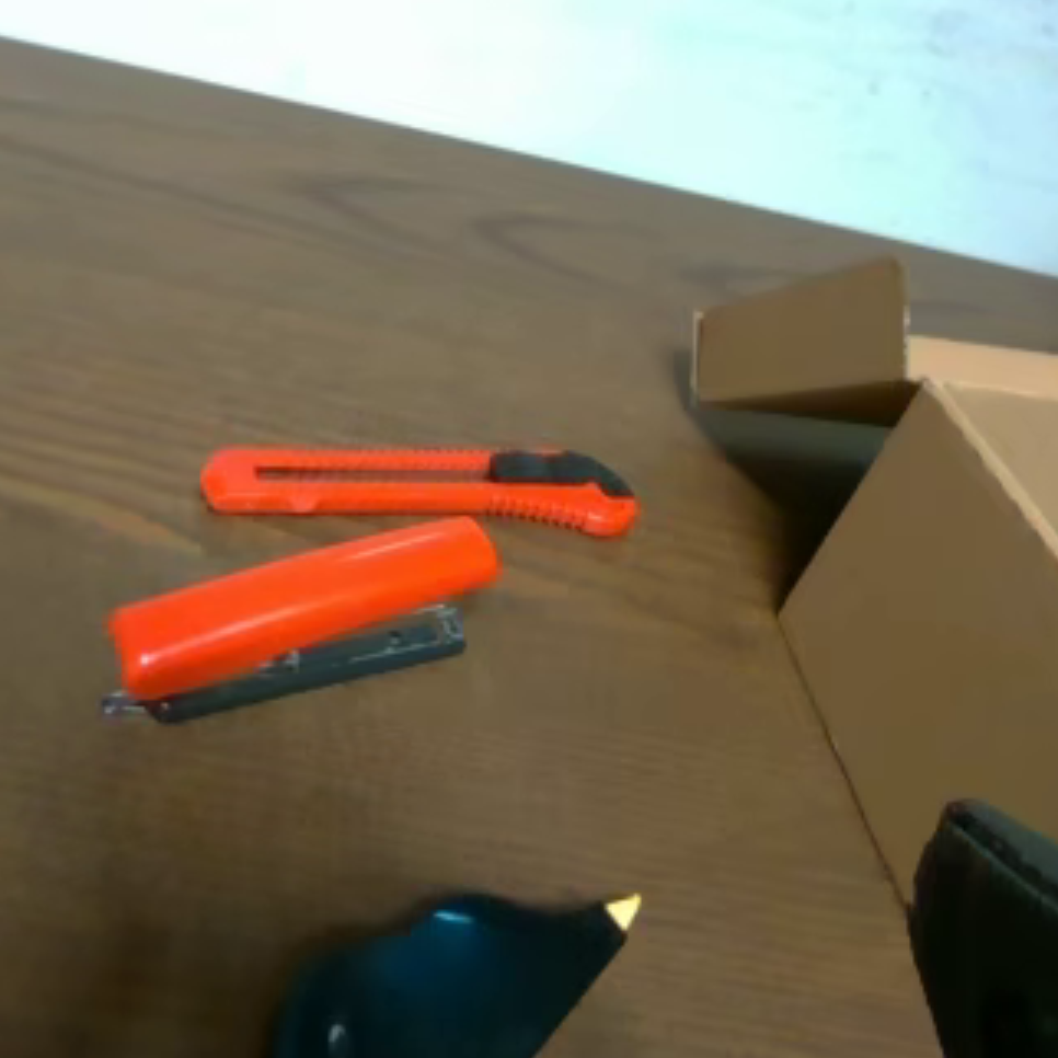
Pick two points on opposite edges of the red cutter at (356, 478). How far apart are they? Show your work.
True span ≈ 14.4 cm
Edge pixels: (205, 469), (631, 496)
Span in pixels = sqrt((631 - 205)^2 + (496 - 469)^2) = 427 px
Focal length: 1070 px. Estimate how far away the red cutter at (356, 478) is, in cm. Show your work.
Distance = focal length * true span / span in pixels = 1070 * 14.4 / 427 = 36.1 cm
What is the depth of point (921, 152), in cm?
59.3
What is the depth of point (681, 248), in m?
0.552
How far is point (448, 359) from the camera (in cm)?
42.8
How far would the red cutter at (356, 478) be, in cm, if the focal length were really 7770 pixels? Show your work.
Distance = focal length * true span / span in pixels = 7770 * 14.4 / 427 = 262.0 cm
